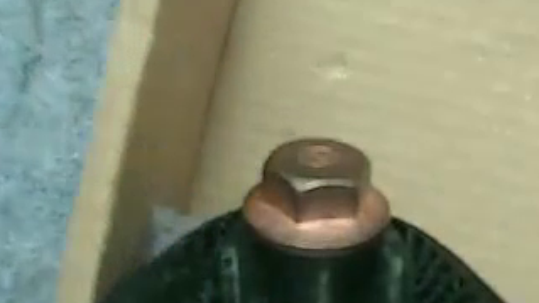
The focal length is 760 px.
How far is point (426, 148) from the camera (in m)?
0.140
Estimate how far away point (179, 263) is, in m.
0.105
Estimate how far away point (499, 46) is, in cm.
13.9
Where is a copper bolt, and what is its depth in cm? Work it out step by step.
Pixel: (315, 198)
Opposite edges: (249, 194), (381, 194)
Span in pixels = 381 - 249 = 132 px
True span ≈ 1.9 cm
Depth = focal length * true span / span in pixels = 760 * 1.9 / 132 = 10.9 cm
